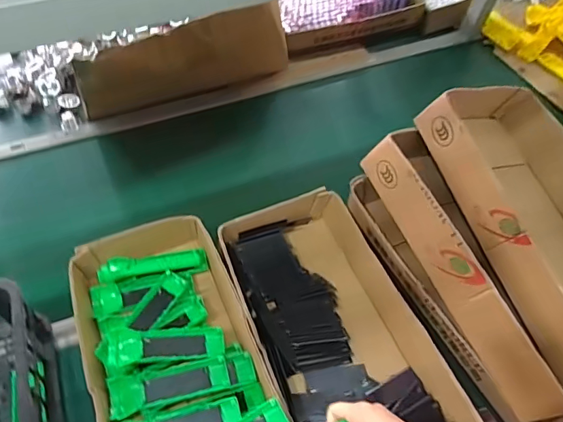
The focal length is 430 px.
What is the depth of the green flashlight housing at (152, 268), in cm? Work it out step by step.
Opposite edges: (96, 272), (207, 259)
Actual size ≈ 18.4 cm
Apparent size = √((207 − 96)² + (272 − 259)²) = 112 px
Depth = focal length × actual size ÷ apparent size = 430 × 18.4 ÷ 112 = 70.6 cm
